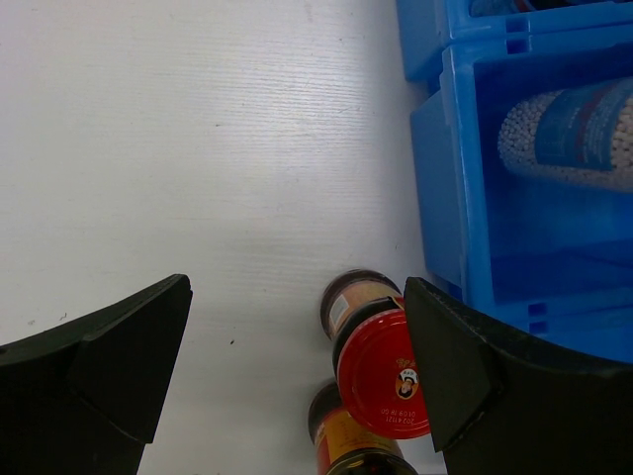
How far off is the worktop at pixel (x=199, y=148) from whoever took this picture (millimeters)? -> Roughly 305mm from the viewpoint.
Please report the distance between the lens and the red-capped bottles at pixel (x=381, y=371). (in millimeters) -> I'd say 186mm.
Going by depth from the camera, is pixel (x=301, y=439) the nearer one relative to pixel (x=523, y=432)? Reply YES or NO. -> NO.
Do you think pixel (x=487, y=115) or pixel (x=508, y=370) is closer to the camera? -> Pixel (x=508, y=370) sits closer.
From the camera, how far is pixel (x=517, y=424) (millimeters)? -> 67mm or so.
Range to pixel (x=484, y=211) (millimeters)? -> It's 207mm away.
